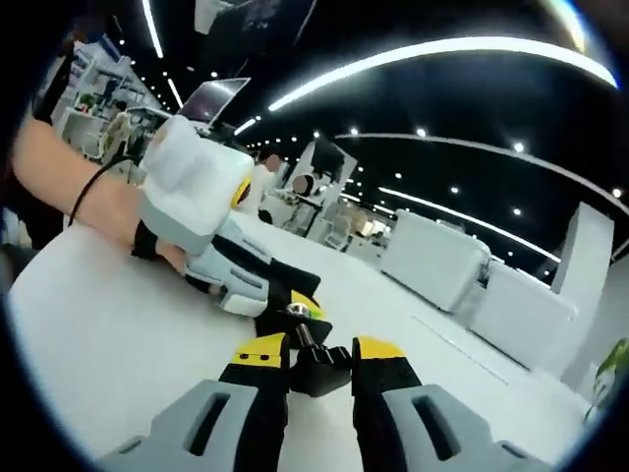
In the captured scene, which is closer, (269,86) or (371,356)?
(371,356)

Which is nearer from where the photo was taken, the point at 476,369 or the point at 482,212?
the point at 476,369

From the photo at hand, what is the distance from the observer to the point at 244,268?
0.506ft

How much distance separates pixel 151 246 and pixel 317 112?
4525mm

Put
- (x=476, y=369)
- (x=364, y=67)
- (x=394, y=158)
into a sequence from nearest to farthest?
(x=476, y=369) < (x=364, y=67) < (x=394, y=158)

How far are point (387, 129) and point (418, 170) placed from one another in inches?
50.75

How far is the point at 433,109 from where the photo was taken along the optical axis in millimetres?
2223

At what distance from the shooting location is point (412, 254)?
74.5 cm

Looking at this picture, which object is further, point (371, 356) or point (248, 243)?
point (248, 243)

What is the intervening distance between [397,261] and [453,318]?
1.070ft

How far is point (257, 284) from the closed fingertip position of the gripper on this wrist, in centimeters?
6.7

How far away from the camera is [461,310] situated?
65.8 centimetres

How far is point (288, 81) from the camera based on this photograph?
2.818 metres

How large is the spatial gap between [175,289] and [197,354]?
6.6 cm

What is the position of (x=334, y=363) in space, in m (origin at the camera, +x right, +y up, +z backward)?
(0.005, -0.060, -0.085)

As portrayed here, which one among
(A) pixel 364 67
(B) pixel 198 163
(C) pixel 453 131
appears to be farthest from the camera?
(C) pixel 453 131

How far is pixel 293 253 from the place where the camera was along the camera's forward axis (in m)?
0.451

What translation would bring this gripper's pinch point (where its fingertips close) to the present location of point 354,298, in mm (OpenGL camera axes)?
(42, -53, -223)

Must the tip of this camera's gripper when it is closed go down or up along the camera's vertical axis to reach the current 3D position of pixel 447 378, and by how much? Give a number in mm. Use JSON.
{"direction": "down", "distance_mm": 127}

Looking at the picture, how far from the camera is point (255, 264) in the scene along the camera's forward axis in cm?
16.7

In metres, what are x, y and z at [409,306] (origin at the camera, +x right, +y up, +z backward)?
(0.220, -0.179, -0.482)

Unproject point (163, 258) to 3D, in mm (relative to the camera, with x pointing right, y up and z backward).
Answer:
(-156, -21, -157)

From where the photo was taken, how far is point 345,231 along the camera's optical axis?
3.312m

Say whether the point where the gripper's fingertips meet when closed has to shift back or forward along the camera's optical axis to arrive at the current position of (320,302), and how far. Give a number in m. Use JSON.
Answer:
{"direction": "forward", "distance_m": 0.142}

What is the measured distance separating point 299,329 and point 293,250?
0.352 meters

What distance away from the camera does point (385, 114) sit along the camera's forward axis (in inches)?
115.66

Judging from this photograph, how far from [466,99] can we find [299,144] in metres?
4.068
